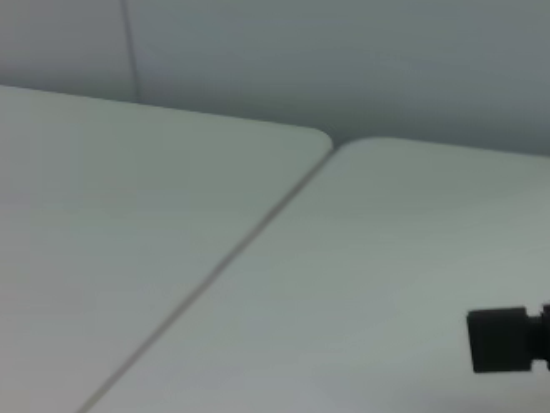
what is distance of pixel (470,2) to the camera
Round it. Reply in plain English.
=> Roughly 65 centimeters from the viewpoint.
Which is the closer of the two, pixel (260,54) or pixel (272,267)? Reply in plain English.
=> It looks like pixel (272,267) is nearer.
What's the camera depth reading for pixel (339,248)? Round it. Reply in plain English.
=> Its depth is about 57 centimeters.
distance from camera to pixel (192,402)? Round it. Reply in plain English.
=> Roughly 46 centimeters.
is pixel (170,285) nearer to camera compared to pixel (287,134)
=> Yes.
